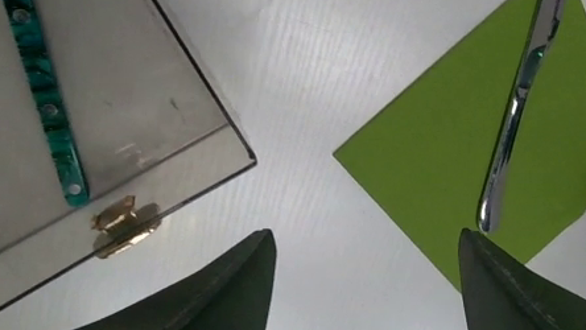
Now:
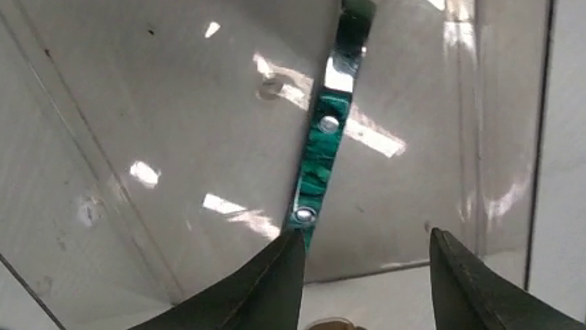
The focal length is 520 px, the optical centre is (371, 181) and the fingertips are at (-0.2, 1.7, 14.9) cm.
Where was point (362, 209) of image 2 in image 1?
[109, 102]
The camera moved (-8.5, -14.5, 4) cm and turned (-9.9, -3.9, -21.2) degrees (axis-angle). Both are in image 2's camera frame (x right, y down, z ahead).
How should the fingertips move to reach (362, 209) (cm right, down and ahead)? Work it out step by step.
Match in image 1: (109, 102)
Lens distortion: small
Without the rotation = (109, 102) rotated by (9.9, 3.9, 21.2) degrees = (201, -75)
Parallax in y = -75 - 209 = -284 px
Pixels from centre = -75 - 181 = -256 px
Depth = (focal length * move down - pixels from centre * move ahead) / parallax = (520 * (-14.5) - (-256) * 4) / (-284) = (-7540 - (-1024)) / (-284) = -6516 / (-284) = 22.9 cm
Right of the camera = (x - centre x) * depth / focal length = (362 - 371) * 22.9 / 520 = -0.4 cm
Down from the camera = (y - centre y) * depth / focal length = (209 - 181) * 22.9 / 520 = 1.2 cm
From the fingertips = (right, down, depth) - fingertips = (-0.4, 1.2, 22.9) - (-0.2, 1.7, 14.9) = (-0.2, -0.5, 8.0) cm
If I closed now, would that point be between the fingertips? no
